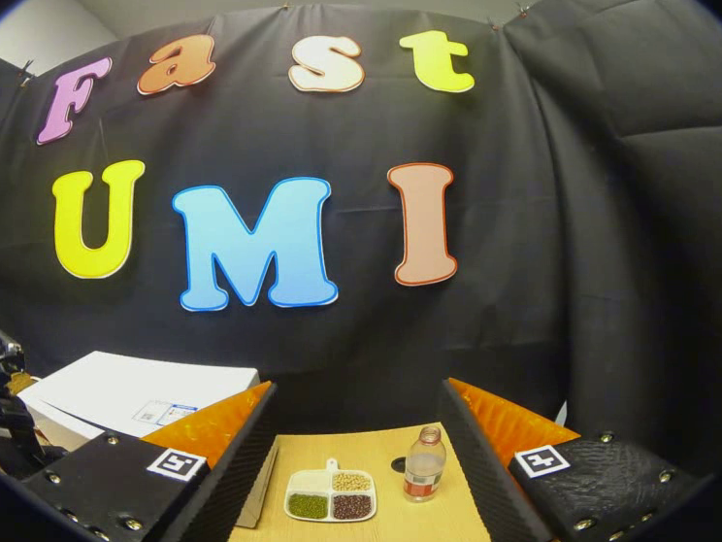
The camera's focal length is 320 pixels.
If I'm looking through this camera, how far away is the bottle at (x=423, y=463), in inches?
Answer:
The camera is 15.0 in from the bottle at (x=423, y=463).
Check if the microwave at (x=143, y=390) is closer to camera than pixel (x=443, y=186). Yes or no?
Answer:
yes
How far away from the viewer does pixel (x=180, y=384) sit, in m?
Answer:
0.431 m or so.
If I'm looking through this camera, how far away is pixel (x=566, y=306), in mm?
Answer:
It's about 658 mm away.
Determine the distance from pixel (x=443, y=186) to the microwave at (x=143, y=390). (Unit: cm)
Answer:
Straight line: 76.5 cm.
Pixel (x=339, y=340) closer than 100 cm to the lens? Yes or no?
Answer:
yes
